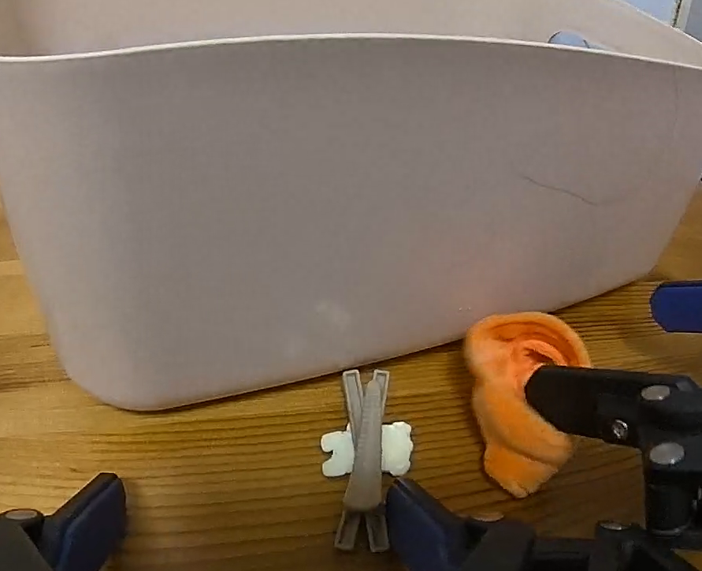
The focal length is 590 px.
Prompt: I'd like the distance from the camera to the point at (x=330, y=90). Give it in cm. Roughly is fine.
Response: 11cm

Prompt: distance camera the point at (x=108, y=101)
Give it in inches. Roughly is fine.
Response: 4in

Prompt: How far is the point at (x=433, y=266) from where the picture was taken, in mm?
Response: 164mm

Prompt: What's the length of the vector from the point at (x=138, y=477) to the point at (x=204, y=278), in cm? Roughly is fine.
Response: 7cm

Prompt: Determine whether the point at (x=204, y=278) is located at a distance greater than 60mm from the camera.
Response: yes

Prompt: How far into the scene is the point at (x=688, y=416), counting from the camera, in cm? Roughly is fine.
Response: 11cm

